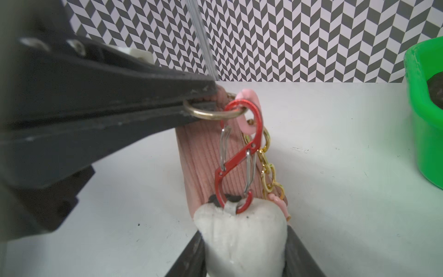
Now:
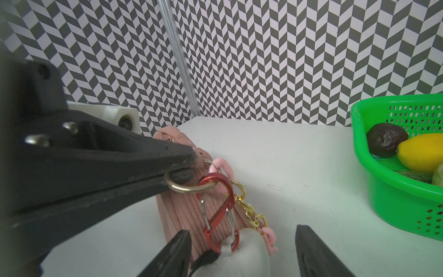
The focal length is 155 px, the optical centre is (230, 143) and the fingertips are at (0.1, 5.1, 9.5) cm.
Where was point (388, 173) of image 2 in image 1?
out of view
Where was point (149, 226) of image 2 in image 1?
[174, 183]
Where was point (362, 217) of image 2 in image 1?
[405, 180]
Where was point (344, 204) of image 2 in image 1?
[383, 167]
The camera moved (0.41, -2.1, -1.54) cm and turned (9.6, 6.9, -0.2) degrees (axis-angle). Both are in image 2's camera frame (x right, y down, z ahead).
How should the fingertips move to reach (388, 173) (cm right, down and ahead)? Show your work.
Match in image 1: out of view, so can't triangulate
Depth ~ 15.9 cm
Right of the camera ~ 16.2 cm
Down from the camera ~ 2.8 cm
Offset = (right, down, depth) - fingertips = (16.2, 2.8, 15.9) - (0.1, 5.1, 9.5) = (16.1, -2.3, 6.4) cm
Between the fingers? no
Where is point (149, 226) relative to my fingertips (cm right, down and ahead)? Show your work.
Match in image 1: (174, 183)
Lens distortion: small, but non-square pixels can throw off triangulation
Depth ~ 26.9 cm
Right of the camera ~ -14.3 cm
Down from the camera ~ 13.3 cm
Offset = (right, down, depth) - fingertips = (-14.3, 13.3, 26.9) - (0.1, 5.1, 9.5) = (-14.4, 8.2, 17.4) cm
Between the fingers? no
